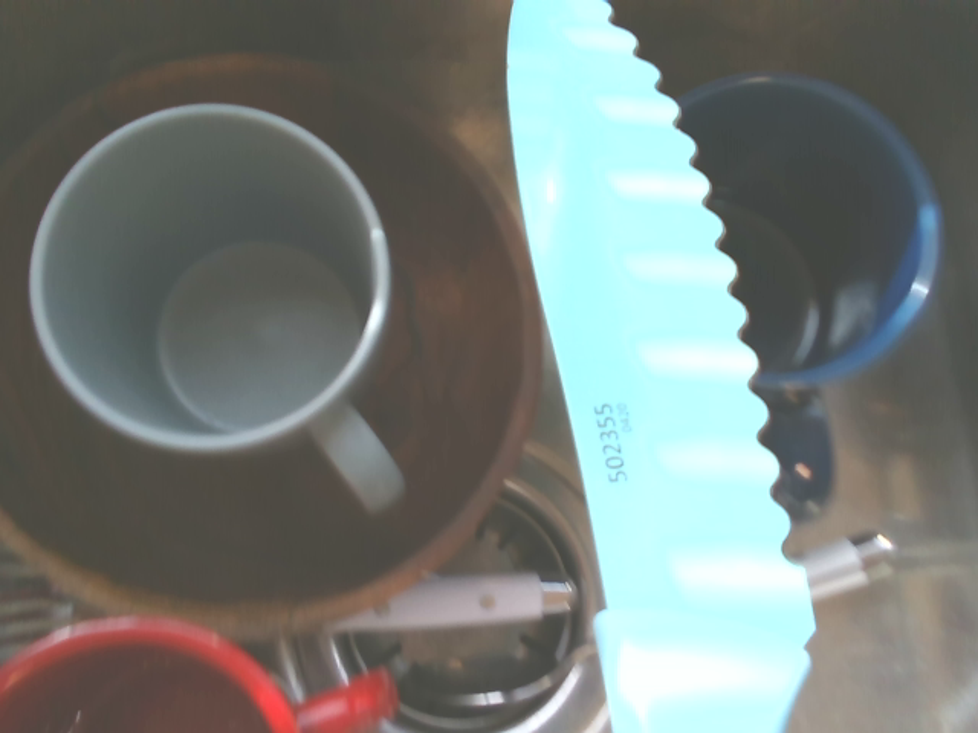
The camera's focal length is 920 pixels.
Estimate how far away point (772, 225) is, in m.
0.34
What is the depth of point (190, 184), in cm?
28.9
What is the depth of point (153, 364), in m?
0.31
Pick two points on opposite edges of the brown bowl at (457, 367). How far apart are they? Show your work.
Actual size ≈ 18.0 cm
Opposite edges: (270, 57), (270, 632)
Apparent size = 632 − 57 = 575 px
